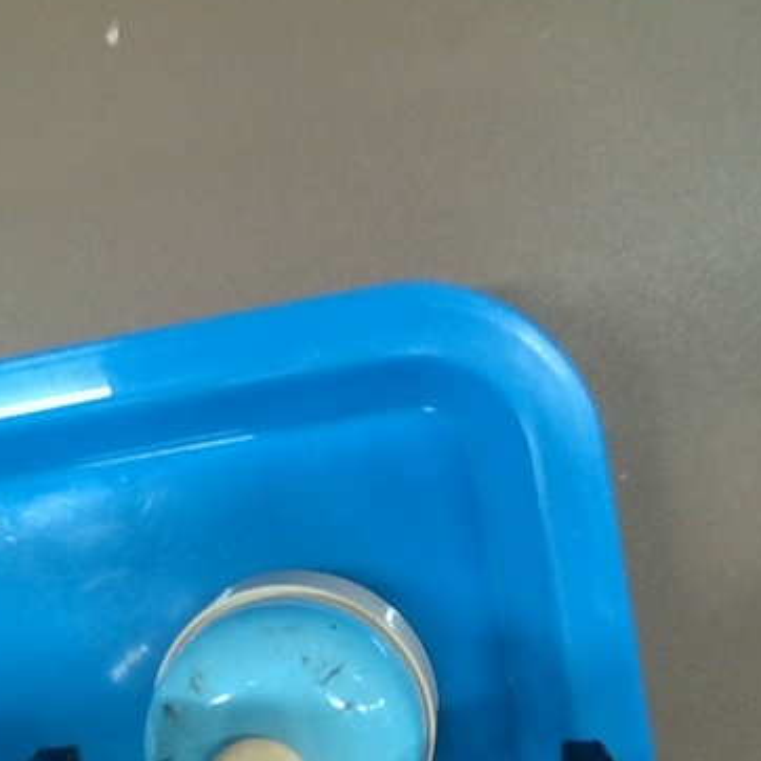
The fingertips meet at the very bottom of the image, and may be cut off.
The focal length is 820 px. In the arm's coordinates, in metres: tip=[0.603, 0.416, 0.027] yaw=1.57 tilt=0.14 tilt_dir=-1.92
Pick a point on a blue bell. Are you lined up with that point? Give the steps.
Blue bell: at (291, 726)
Going straight down, the gripper lands at: (321, 757)
Error right in the picture ≈ -0.003 m
Error up in the picture ≈ 0.010 m
Picture right, in the arm's axes = (cos(yaw), sin(yaw)) = (cos(1.57), sin(1.57)) = (0.001, 1.000)
Picture up, in the arm's axes = (-sin(yaw), cos(yaw)) = (-1.000, 0.001)
Move = error right × picture right + error up × picture up = -0.003 × (0.001, 1.000) + 0.010 × (-1.000, 0.001) = (-0.010, -0.003) m
Target = tip + move = (0.603, 0.416) + (-0.010, -0.003) = (0.593, 0.413) m
Distance to move = √((-0.010)² + (-0.003)²) = 0.010 m
Lined up (within 0.02 m)? 0.010 < 0.02, so yes
